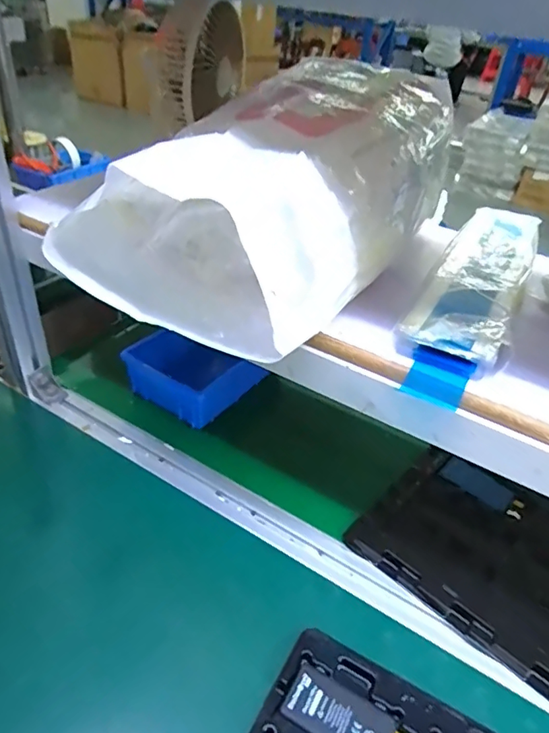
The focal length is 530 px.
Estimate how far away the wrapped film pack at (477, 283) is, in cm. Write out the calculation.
Edges: (497, 208), (443, 368)
Physical size ≈ 16.0 cm
Apparent size = √((497 - 443)² + (368 - 208)²) = 169 px
Distance = focal length · physical size / apparent size = 530 · 16.0 / 169 = 50.2 cm
